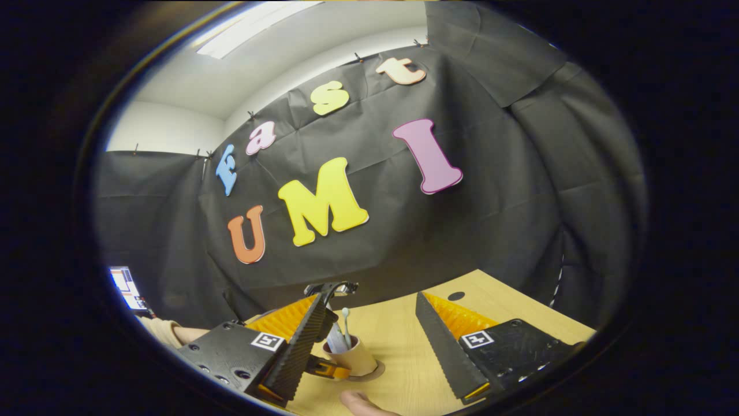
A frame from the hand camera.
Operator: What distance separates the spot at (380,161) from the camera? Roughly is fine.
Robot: 26 in
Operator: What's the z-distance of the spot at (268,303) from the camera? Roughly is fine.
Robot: 26 in
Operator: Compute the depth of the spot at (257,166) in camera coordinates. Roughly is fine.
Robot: 33 in
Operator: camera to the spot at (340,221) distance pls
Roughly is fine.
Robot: 26 in
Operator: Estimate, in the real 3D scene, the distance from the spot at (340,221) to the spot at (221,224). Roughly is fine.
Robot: 31 in
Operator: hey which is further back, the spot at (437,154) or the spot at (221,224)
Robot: the spot at (221,224)
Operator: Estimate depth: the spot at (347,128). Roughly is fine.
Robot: 29 in
